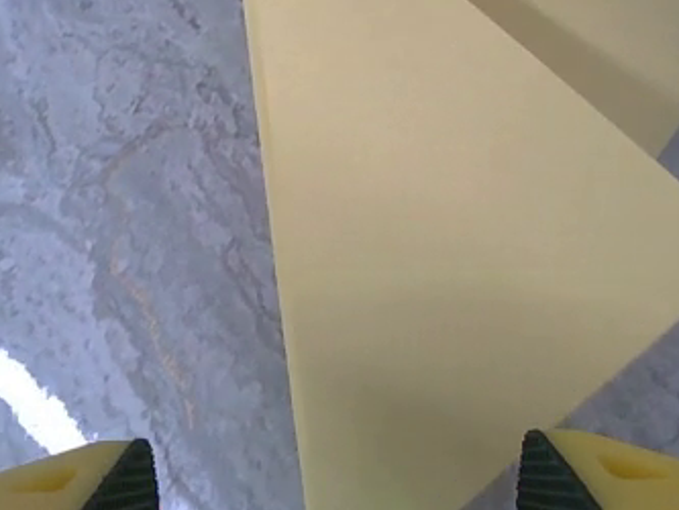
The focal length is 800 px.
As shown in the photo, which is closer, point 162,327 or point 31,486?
point 31,486

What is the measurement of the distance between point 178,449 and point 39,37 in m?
0.09

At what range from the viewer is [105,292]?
0.16m

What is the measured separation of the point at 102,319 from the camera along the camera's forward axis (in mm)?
156

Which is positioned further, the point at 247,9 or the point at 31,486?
the point at 247,9

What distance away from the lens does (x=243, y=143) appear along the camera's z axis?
0.510 ft

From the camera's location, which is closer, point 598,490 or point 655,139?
point 598,490

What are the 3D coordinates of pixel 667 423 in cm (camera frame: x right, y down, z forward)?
(5.8, 2.9, 14.5)

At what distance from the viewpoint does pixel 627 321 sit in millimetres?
109

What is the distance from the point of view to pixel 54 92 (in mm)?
160

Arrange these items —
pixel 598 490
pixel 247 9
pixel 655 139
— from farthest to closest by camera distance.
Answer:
pixel 655 139 → pixel 247 9 → pixel 598 490

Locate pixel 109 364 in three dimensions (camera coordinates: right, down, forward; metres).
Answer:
(-0.044, 0.021, 0.155)

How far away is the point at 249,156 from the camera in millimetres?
155

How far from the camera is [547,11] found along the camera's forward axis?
0.15 m

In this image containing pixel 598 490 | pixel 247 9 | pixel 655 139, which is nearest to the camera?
pixel 598 490

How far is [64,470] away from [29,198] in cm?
8.9

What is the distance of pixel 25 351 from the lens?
157mm

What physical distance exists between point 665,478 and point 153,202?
107mm

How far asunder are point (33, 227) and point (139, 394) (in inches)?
1.56

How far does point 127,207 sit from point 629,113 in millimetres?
98

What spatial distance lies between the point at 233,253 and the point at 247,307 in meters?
0.01

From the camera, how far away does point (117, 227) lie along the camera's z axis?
0.514 feet

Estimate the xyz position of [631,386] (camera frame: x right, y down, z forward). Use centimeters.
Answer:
(5.2, 2.3, 14.6)
